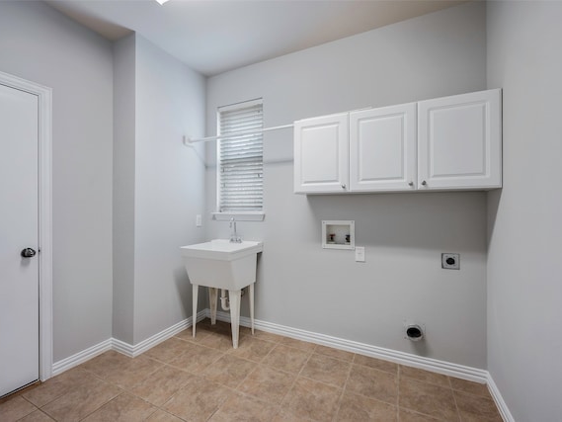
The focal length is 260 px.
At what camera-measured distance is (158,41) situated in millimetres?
2349

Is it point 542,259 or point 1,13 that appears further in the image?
point 1,13

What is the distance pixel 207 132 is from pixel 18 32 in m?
1.63

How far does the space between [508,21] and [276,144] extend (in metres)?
1.82

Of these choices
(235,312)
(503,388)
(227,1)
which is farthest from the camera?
(235,312)

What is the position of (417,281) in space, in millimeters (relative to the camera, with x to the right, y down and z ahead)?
(1080, 557, 2086)

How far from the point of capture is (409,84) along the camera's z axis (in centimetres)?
212

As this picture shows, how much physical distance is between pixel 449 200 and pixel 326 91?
1402mm

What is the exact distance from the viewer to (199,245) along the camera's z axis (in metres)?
2.67

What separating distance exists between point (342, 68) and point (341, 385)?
2.59 m

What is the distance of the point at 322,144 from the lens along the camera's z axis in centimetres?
212

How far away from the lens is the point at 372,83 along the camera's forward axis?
88.1 inches

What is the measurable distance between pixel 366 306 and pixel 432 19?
2.37 meters

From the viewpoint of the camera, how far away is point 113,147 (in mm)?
2338

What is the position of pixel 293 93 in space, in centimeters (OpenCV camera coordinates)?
(12, -116, 256)

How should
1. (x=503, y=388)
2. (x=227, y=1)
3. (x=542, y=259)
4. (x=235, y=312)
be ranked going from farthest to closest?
(x=235, y=312), (x=227, y=1), (x=503, y=388), (x=542, y=259)

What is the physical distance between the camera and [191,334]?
261 centimetres

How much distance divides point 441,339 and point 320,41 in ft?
8.91

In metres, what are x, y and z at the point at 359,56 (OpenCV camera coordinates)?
(0.68, -1.35, 2.29)

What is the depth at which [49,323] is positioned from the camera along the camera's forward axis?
189 cm

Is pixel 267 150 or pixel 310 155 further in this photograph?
pixel 267 150

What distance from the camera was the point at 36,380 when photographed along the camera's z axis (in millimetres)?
1828
